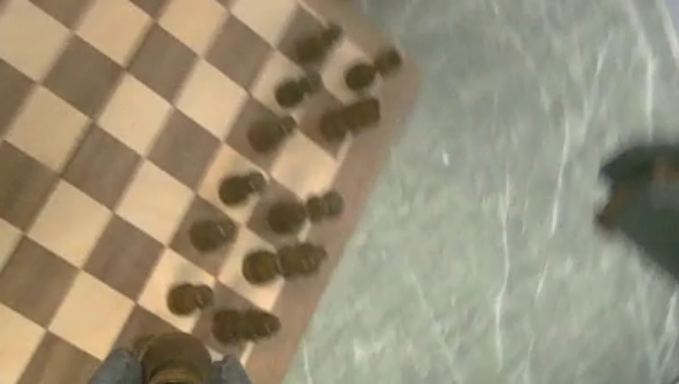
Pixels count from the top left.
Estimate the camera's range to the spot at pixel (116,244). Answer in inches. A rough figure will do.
13 in
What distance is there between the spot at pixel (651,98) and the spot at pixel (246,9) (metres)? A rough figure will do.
0.36 m
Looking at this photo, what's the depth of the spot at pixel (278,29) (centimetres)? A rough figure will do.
41 cm
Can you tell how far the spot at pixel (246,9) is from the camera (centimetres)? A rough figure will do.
40 cm
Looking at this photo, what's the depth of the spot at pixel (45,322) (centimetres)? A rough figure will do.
31 cm
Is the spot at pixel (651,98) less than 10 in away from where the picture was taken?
no
